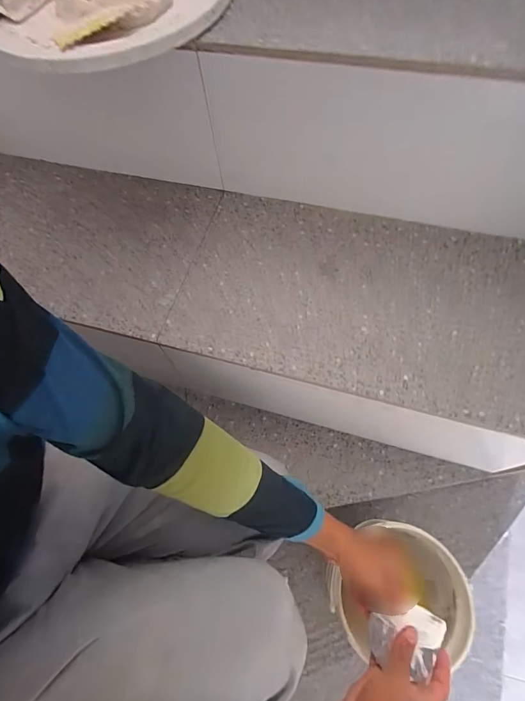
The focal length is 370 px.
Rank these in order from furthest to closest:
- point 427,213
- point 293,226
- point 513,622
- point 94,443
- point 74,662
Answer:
1. point 513,622
2. point 427,213
3. point 293,226
4. point 74,662
5. point 94,443

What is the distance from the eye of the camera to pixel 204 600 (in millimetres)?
364

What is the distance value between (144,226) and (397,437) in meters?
0.52

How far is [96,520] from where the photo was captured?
43.5 centimetres

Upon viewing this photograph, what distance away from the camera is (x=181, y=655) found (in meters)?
0.34

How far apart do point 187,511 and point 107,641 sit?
0.14 m

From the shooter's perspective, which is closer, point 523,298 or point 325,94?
point 325,94

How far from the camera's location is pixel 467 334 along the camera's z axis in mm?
463

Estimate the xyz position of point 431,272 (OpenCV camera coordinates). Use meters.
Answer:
(0.227, -0.106, 0.501)

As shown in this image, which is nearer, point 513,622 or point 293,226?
point 293,226

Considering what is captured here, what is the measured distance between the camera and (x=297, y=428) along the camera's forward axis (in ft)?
2.03

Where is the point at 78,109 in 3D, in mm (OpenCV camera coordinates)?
(-278, -364, 552)

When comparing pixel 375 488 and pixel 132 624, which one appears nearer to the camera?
pixel 132 624

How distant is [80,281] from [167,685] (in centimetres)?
47.9

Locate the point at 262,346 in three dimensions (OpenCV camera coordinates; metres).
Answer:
(0.000, -0.005, 0.476)

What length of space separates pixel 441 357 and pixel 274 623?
1.089 ft

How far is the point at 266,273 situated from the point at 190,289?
0.356 ft

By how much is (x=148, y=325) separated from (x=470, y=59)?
0.45 meters

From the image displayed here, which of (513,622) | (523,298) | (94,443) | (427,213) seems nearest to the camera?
(94,443)

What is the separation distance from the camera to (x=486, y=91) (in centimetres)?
41.7

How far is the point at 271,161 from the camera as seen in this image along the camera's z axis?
567 mm

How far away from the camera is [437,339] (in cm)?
46.3

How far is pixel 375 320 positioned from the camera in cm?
48.0
